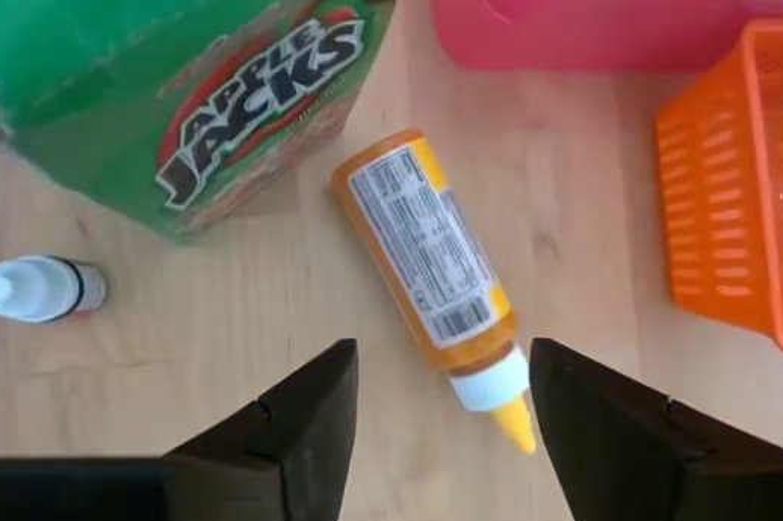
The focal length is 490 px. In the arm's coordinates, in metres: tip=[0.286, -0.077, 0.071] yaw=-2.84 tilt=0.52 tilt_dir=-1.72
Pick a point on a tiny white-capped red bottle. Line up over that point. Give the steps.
Tiny white-capped red bottle: pixel (38, 287)
Going straight down, the gripper lands at: (374, 343)
Gap right in the image ≈ -0.095 m
Gap up in the image ≈ 0.016 m
Image right, in the arm's axes = (cos(yaw), sin(yaw)) = (cos(-2.84), sin(-2.84)) = (-0.955, -0.297)
Image up, in the arm's axes = (-sin(yaw), cos(yaw)) = (0.297, -0.955)
Move = gap right × image right + gap up × image up = -0.095 × (-0.955, -0.297) + 0.016 × (0.297, -0.955) = (0.095, 0.013) m
New position = tip + move = (0.286, -0.077) + (0.095, 0.013) = (0.381, -0.064) m
Length of the move = √(0.095² + 0.013²) = 0.096 m
Already lined up (within 0.02 m)? 0.096 ≥ 0.02, so no
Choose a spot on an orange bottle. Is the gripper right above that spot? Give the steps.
Orange bottle: pixel (390, 188)
Going straight down, the gripper lands at: (374, 343)
Gap right in the image ≈ -0.002 m
Gap up in the image ≈ 0.050 m
Image right, in the arm's axes = (cos(yaw), sin(yaw)) = (cos(-2.84), sin(-2.84)) = (-0.955, -0.297)
Image up, in the arm's axes = (-sin(yaw), cos(yaw)) = (0.297, -0.955)
Move = gap right × image right + gap up × image up = -0.002 × (-0.955, -0.297) + 0.050 × (0.297, -0.955) = (0.017, -0.047) m
New position = tip + move = (0.286, -0.077) + (0.017, -0.047) = (0.303, -0.124) m
Length of the move = √(0.017² + (-0.047)²) = 0.050 m
Lined up (within 0.02 m)? 0.050 ≥ 0.02, so no
